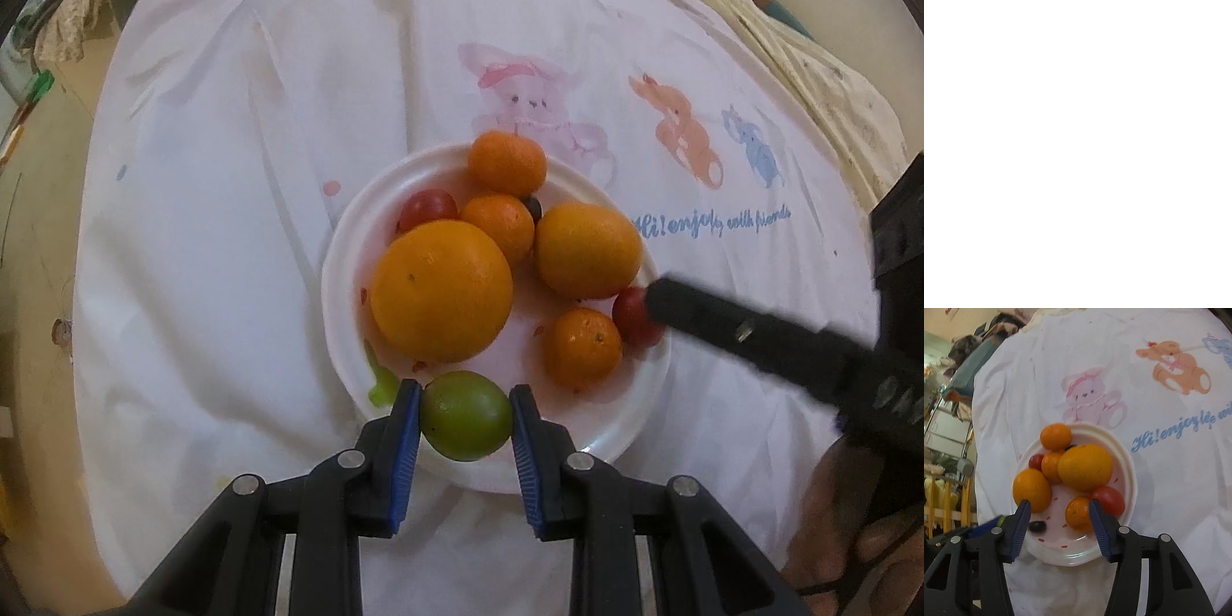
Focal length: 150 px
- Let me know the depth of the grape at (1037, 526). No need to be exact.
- 19 cm or so.
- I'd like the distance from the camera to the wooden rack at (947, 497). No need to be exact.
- Its depth is about 102 cm.
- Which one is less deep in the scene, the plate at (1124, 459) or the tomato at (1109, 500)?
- The tomato, it seems.
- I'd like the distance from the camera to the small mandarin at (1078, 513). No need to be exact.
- 15 cm.
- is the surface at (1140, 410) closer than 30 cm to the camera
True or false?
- true
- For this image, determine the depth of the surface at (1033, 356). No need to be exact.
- 34 cm.
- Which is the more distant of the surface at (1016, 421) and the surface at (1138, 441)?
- That would be the surface at (1016, 421).
